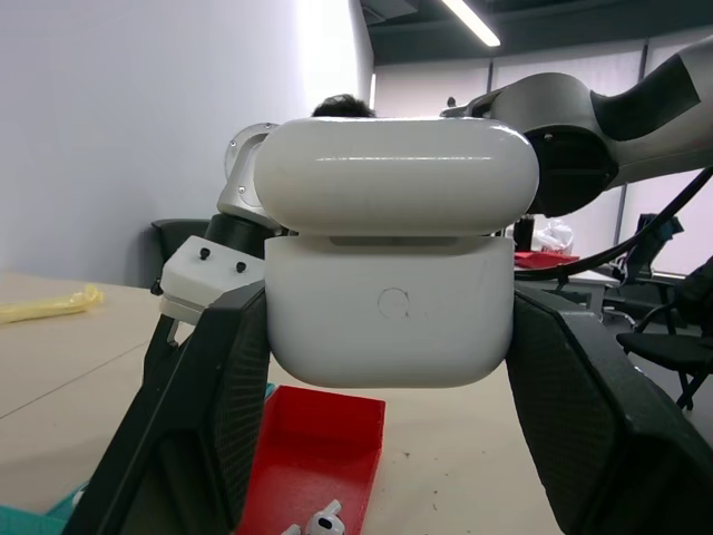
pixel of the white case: (390, 262)
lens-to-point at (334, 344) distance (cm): 9
